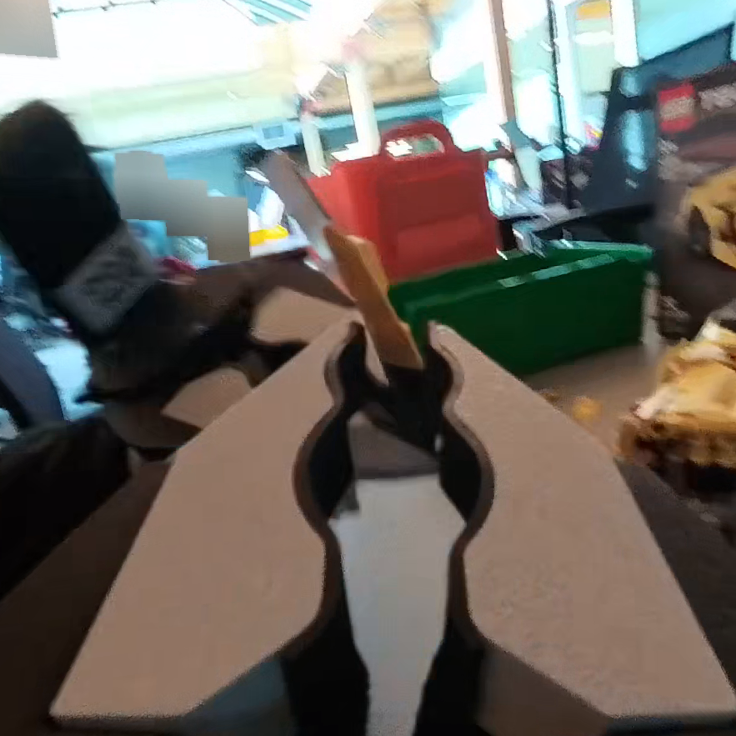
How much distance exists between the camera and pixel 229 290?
0.26 meters

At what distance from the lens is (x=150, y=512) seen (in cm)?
8.7

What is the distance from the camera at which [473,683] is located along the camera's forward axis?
7.0 cm

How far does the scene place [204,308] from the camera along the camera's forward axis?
0.26 metres

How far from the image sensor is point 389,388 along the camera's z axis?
0.593 feet

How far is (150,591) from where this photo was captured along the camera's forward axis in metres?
0.08

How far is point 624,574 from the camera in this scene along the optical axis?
0.07 metres

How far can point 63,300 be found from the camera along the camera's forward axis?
10.09 inches

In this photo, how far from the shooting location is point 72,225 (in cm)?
24.5

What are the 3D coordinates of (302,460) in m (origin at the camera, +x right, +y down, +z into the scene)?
(-0.009, 0.014, 0.095)
